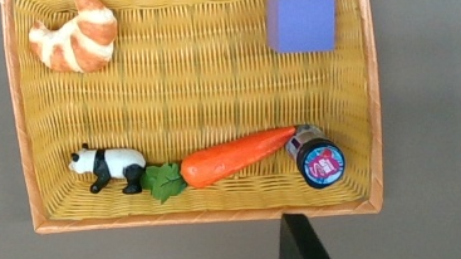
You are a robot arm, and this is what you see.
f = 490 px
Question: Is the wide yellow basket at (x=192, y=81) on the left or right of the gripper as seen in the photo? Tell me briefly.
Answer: Looks like right.

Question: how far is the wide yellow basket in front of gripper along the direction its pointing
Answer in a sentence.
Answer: The wide yellow basket is 427 mm ahead.

